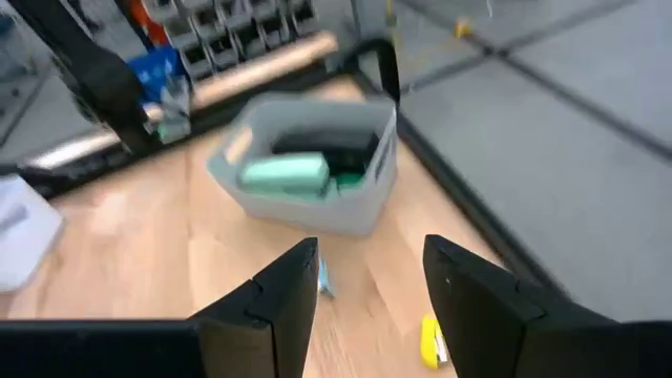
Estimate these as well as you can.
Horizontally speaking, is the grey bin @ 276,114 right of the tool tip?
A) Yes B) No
B) No
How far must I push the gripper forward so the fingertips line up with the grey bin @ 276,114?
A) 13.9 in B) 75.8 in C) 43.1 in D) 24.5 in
A) 13.9 in
